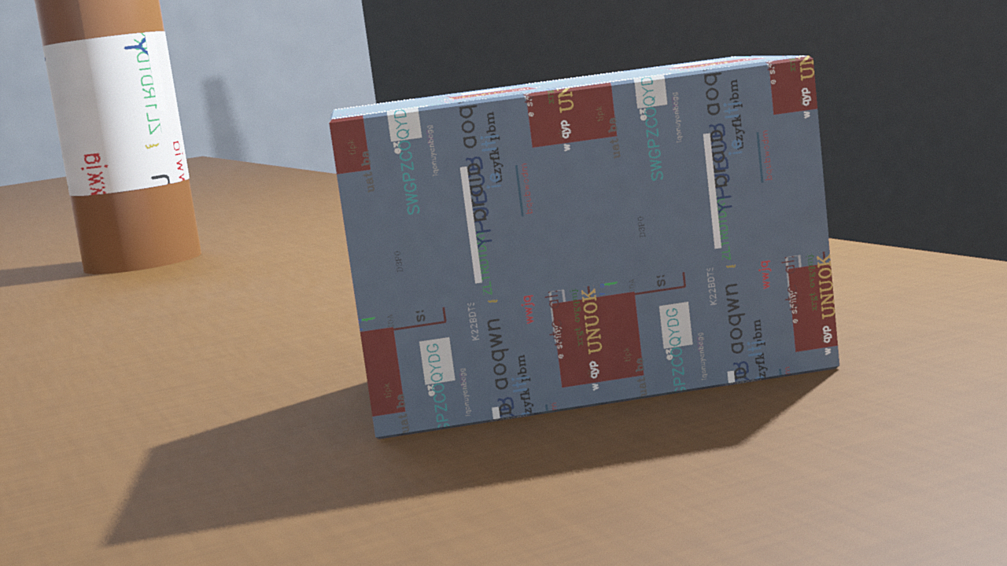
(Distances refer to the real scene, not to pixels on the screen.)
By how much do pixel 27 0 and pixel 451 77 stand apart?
1556 millimetres

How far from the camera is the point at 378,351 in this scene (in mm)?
325

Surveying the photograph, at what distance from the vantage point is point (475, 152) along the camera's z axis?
32.0 centimetres

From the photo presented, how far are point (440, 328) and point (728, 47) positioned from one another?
0.696 m

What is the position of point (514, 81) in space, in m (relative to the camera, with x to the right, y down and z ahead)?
(0.011, -0.193, 1.325)

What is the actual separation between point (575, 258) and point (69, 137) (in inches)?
16.93

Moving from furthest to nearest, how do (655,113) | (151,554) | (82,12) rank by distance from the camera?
(82,12), (655,113), (151,554)

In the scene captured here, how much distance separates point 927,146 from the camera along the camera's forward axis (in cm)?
80.3

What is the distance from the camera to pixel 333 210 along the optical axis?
0.851m

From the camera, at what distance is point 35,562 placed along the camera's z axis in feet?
0.895

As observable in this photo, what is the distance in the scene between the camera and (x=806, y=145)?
32.9 centimetres

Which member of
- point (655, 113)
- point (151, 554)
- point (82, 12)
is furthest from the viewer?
point (82, 12)

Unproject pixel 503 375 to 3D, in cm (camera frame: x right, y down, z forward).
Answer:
(0.0, 2.2, 32.9)

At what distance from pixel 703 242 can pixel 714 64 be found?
0.051m

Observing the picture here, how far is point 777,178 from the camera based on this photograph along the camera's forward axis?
329mm

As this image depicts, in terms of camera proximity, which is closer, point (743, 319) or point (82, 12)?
point (743, 319)

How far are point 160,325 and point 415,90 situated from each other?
1089 mm

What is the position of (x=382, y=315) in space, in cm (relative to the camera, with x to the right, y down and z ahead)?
(-2.8, 0.8, 32.4)

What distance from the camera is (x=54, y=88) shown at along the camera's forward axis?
0.683 metres

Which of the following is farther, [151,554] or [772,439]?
[772,439]

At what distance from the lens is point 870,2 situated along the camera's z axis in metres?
0.826

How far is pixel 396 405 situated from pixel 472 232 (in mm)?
45

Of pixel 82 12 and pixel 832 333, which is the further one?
pixel 82 12
